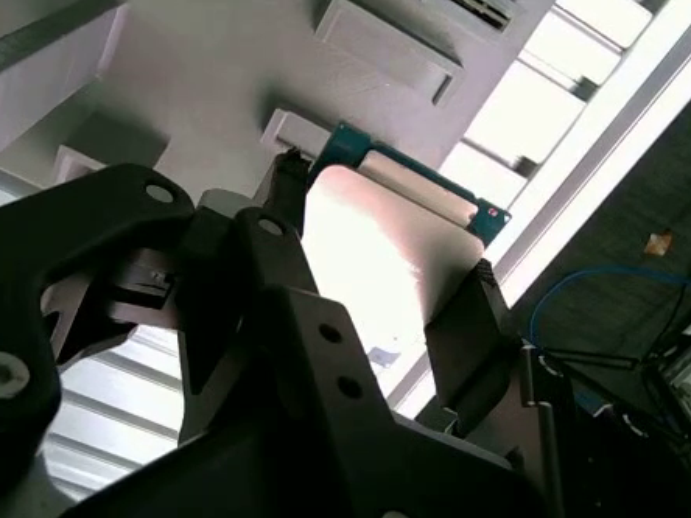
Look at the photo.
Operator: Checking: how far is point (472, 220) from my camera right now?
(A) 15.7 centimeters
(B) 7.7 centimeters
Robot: (A) 15.7 centimeters
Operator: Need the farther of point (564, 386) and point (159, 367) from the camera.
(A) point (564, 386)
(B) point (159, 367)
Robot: (B) point (159, 367)
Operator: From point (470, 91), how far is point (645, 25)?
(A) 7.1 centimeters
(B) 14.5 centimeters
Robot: (A) 7.1 centimeters
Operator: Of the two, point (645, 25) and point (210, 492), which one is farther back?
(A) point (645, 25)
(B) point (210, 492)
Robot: (A) point (645, 25)
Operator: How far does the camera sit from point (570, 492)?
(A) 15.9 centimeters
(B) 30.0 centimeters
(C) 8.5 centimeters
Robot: (C) 8.5 centimeters
